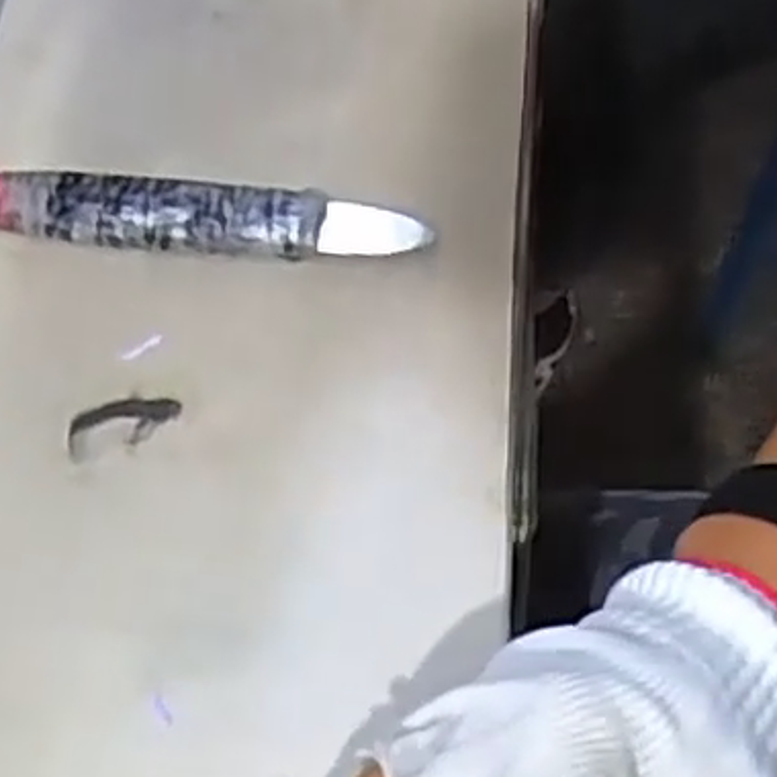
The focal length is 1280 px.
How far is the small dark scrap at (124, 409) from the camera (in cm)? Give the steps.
Edge pixels: (67, 434), (181, 411)
Real size ≈ 4.0 cm
Apparent size = √((181 - 67)² + (434 - 411)²) = 116 px
Distance from the camera = focal length · real size / apparent size = 1280 · 4.0 / 116 = 44.1 cm
